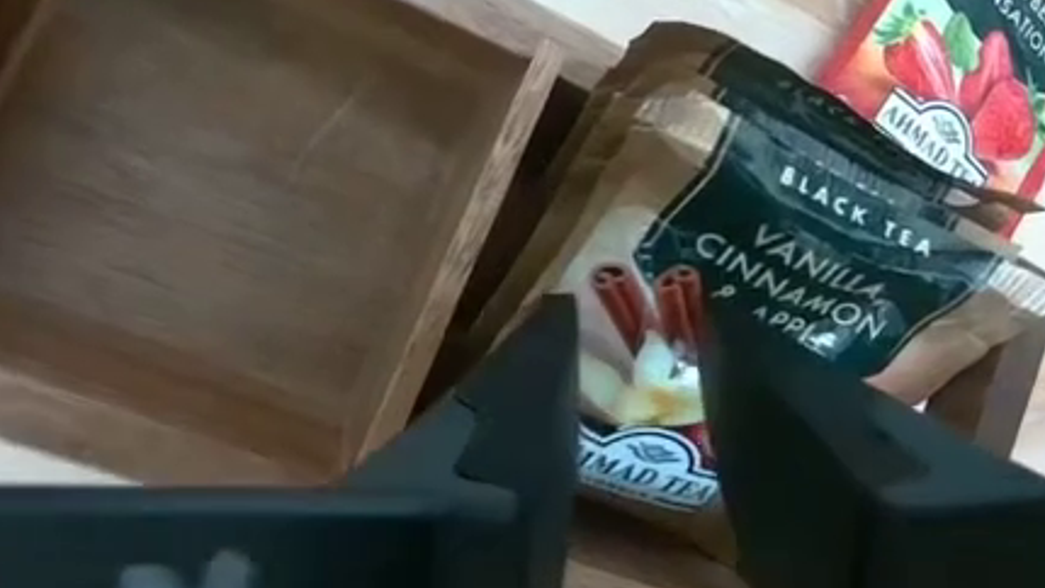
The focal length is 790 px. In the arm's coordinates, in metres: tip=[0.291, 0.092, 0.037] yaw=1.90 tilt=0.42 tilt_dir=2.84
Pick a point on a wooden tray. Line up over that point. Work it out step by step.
Wooden tray: pixel (149, 207)
Spot straight below the gripper: (642, 321)
Error right in the picture ≈ -0.073 m
Error up in the picture ≈ 0.013 m
Picture right, in the arm's axes = (cos(yaw), sin(yaw)) = (cos(1.90), sin(1.90)) = (-0.323, 0.946)
Picture up, in the arm's axes = (-sin(yaw), cos(yaw)) = (-0.946, -0.323)
Move = error right · picture right + error up · picture up = -0.073 · (-0.323, 0.946) + 0.013 · (-0.946, -0.323) = (0.011, -0.073) m
New position = tip + move = (0.291, 0.092) + (0.011, -0.073) = (0.302, 0.019) m
Length of the move = √(0.011² + (-0.073)²) = 0.074 m
Lined up to begin with (within 0.02 m)? 0.074 ≥ 0.02, so no
